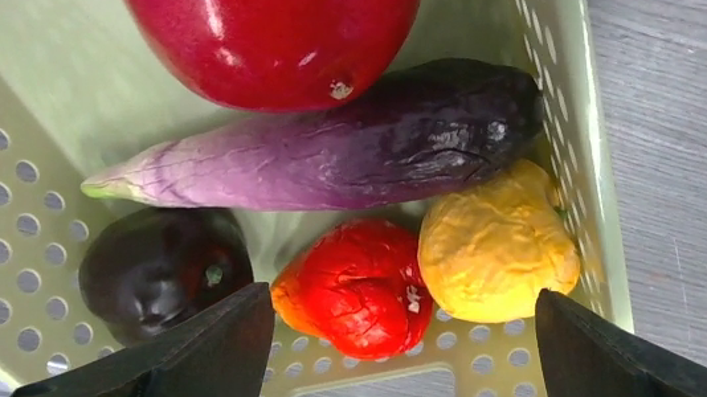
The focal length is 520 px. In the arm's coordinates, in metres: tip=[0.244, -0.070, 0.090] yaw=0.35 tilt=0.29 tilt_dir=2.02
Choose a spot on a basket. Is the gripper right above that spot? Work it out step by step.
Basket: at (82, 95)
Going straight down, the gripper lands at: (411, 170)
Offset right in the picture ~ -0.129 m
Offset up in the picture ~ 0.030 m
Picture right, in the arm's axes = (cos(yaw), sin(yaw)) = (cos(0.35), sin(0.35)) = (0.939, 0.343)
Picture up, in the arm's axes = (-sin(yaw), cos(yaw)) = (-0.343, 0.939)
Move = offset right * picture right + offset up * picture up = -0.129 * (0.939, 0.343) + 0.030 * (-0.343, 0.939) = (-0.131, -0.016) m
Goal = tip + move = (0.244, -0.070) + (-0.131, -0.016) = (0.113, -0.086) m
Distance to move = sqrt((-0.131)**2 + (-0.016)**2) = 0.132 m
Lined up (within 0.02 m)? 0.132 >= 0.02, so no
